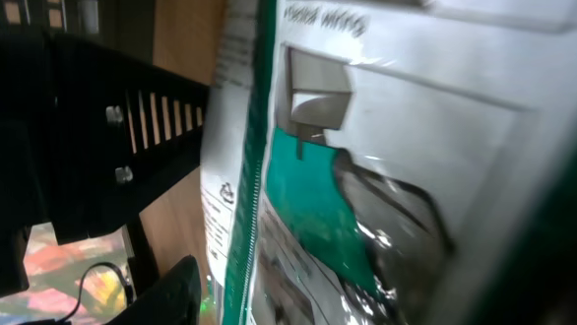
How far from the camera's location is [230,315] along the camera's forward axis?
0.15m

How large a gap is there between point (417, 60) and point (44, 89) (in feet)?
0.29

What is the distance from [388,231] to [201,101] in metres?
0.09

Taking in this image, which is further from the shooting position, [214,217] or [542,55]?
[214,217]

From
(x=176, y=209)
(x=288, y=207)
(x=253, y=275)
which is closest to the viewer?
(x=288, y=207)

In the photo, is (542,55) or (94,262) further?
(94,262)

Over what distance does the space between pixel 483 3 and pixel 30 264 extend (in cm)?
115.8

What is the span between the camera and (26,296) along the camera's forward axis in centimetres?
88.5

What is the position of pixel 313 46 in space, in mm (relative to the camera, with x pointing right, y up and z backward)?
(7, 30, -84)

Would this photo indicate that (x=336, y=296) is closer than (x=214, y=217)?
Yes

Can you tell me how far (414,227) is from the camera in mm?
68

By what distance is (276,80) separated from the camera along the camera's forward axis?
99mm

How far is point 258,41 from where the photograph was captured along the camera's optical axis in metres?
0.11

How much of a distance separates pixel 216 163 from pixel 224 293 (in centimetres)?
6.5

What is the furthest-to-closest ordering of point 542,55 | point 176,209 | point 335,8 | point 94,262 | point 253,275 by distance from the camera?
1. point 94,262
2. point 176,209
3. point 253,275
4. point 335,8
5. point 542,55

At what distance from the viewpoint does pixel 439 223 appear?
0.06 meters

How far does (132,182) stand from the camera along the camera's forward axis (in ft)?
0.37

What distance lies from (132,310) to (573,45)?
0.09 metres

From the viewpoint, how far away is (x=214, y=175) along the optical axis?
5.54 inches

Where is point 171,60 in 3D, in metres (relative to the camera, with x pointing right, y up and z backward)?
(-0.094, 0.082, -0.252)

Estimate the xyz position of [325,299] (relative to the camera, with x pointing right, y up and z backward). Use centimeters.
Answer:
(1.1, -4.0, -9.3)

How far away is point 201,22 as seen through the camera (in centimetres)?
19.3

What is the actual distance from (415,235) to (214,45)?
0.506 feet
